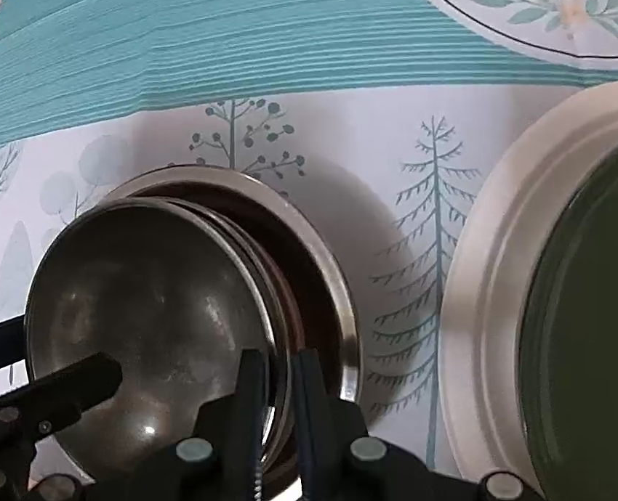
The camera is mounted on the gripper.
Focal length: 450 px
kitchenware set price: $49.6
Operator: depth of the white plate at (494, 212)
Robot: ~169mm
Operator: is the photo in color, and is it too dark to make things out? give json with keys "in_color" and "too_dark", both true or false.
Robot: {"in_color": true, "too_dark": false}
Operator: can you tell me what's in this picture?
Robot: a black gripper is at a stack of shiny metal bowls on a white and teal tree-print cloth, with a green round dish on a pale plate off to the right.
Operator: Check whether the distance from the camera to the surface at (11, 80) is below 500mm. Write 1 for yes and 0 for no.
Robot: 1
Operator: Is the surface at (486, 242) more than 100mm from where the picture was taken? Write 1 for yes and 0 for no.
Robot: 1
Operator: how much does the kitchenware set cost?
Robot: $49.6
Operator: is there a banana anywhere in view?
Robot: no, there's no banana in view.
